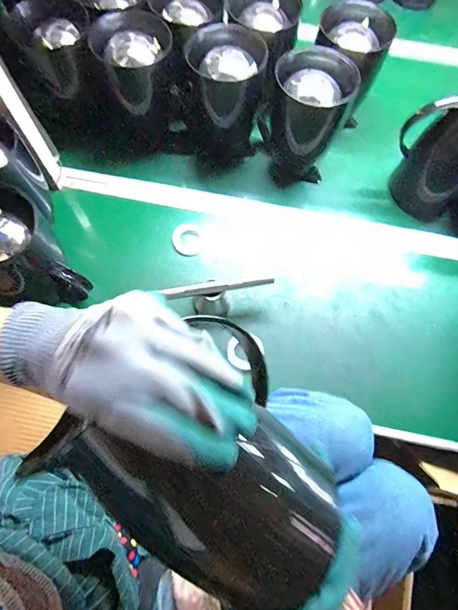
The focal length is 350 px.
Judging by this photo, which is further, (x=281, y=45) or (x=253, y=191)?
(x=253, y=191)

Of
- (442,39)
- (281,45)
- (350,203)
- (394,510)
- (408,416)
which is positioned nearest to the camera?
(394,510)

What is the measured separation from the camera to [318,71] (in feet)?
1.839

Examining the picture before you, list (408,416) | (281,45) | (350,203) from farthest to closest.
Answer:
1. (350,203)
2. (281,45)
3. (408,416)

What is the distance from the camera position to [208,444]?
0.191 metres

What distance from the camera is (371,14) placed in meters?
0.611

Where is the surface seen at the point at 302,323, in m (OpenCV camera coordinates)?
(0.124, 0.031, 0.593)

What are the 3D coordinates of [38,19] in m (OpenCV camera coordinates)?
(-0.319, -0.479, 0.588)

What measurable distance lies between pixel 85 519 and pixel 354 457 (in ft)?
1.000

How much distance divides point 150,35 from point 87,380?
0.638 metres

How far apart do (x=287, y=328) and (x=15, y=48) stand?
2.201 feet

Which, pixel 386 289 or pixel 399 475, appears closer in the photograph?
pixel 399 475

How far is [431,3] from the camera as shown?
91.2 centimetres

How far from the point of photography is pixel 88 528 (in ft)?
1.199

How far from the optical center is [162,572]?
43.7cm

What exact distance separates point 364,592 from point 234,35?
0.779m

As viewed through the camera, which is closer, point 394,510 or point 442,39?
point 394,510

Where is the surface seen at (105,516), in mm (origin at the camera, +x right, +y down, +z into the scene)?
(-137, 236, 390)

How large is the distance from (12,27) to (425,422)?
931 millimetres

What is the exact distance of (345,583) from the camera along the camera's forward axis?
0.239 metres

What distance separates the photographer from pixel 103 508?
395 millimetres

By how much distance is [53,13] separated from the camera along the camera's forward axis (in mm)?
600

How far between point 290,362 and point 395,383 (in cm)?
17.2
